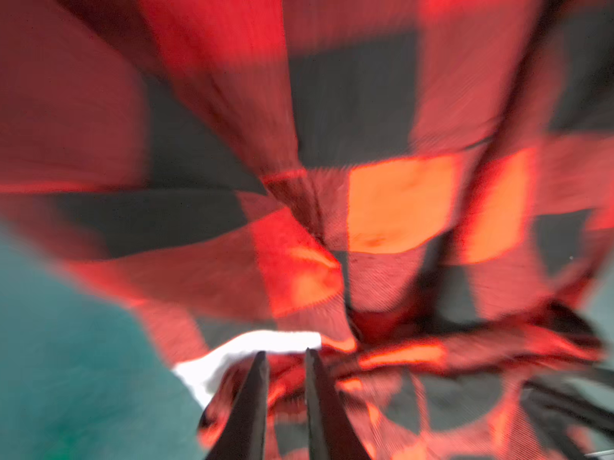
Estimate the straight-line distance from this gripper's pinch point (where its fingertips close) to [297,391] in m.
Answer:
0.055

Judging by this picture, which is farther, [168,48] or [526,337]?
[526,337]

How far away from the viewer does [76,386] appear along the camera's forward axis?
13.5 centimetres

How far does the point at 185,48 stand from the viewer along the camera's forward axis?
0.076m

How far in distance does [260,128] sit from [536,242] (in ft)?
0.455

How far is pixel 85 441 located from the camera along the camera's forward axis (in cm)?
16.0

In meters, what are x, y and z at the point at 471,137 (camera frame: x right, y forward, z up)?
(0.063, 0.105, 0.034)

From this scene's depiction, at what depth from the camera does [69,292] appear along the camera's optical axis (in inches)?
4.25

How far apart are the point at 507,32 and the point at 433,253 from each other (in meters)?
0.084

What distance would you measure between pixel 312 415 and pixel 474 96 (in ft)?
0.377

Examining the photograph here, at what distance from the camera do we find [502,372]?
0.165 metres

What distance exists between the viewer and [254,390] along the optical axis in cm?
7.6

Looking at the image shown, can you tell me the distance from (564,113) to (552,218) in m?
0.047

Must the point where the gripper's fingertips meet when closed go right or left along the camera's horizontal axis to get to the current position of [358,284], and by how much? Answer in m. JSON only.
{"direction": "right", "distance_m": 0.033}

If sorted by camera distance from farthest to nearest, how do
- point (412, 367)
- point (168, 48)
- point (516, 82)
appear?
point (412, 367) > point (516, 82) > point (168, 48)

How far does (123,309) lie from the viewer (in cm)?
11.8

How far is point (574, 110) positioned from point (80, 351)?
0.792ft

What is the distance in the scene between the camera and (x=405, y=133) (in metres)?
0.099

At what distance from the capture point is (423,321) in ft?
0.515

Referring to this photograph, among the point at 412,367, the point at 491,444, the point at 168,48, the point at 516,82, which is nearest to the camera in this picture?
the point at 168,48

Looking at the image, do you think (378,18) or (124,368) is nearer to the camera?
(378,18)

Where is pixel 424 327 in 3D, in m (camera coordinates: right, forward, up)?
(0.068, 0.157, -0.053)

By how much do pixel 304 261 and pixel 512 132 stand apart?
0.094 meters

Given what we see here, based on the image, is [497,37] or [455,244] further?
[455,244]

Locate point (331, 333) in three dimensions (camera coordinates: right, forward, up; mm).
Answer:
(12, 131, -48)

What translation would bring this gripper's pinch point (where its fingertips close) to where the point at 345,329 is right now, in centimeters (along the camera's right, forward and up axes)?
(2.7, 4.0, 0.2)

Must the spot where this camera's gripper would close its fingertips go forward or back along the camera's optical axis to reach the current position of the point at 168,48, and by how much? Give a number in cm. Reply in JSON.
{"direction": "back", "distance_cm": 2.0}
